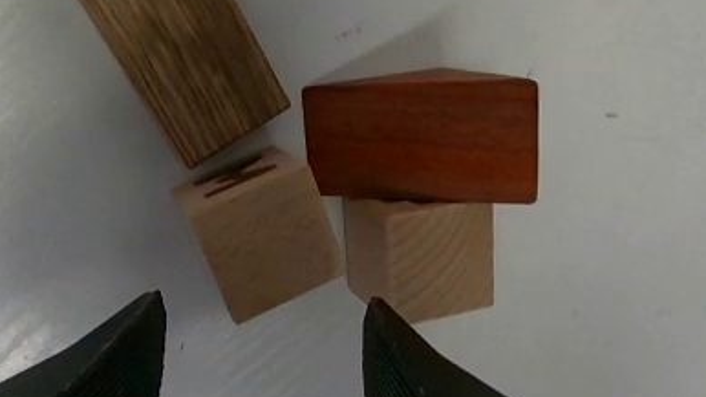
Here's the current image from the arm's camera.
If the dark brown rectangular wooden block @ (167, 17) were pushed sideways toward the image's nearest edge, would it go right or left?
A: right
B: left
B: left
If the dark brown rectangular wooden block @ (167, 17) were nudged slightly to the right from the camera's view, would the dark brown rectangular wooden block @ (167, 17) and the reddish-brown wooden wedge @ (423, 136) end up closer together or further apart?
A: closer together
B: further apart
A: closer together
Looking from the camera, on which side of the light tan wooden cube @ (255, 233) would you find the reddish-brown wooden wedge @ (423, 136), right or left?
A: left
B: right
B: right
